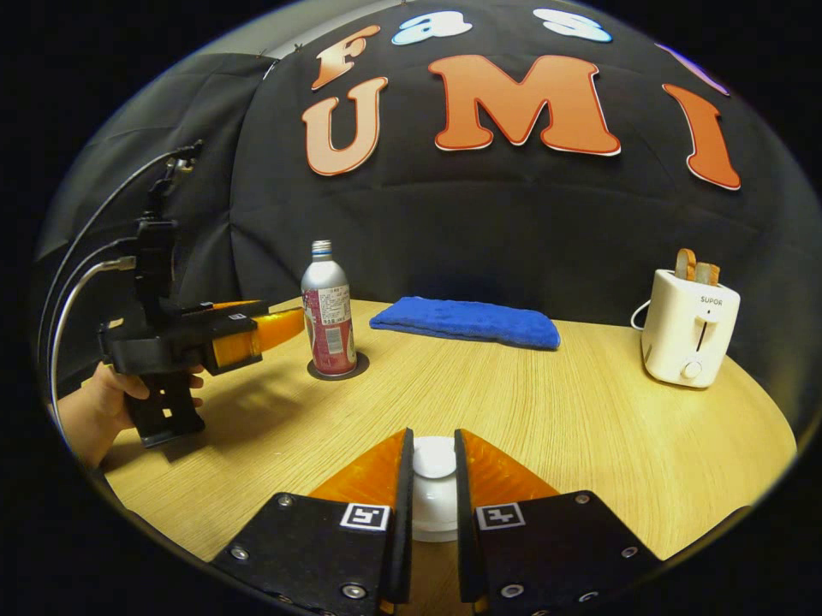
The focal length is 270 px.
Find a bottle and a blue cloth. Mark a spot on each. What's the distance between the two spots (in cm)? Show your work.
Bottle: pixel (327, 300), depth ≈ 30.5 cm
Blue cloth: pixel (433, 317), depth ≈ 50.5 cm
Gap across the image ≈ 12.9 cm
Depth gap = 50.5 - 30.5 = 20.0 cm
Distance = √(gap across the image² + depth gap²) = √(12.9² + 20.0²) = 23.8 cm
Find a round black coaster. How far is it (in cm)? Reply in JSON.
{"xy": [361, 358], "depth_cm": 39.4}
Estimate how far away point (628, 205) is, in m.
0.351
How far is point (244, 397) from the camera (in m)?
0.275
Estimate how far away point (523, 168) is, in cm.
40.6
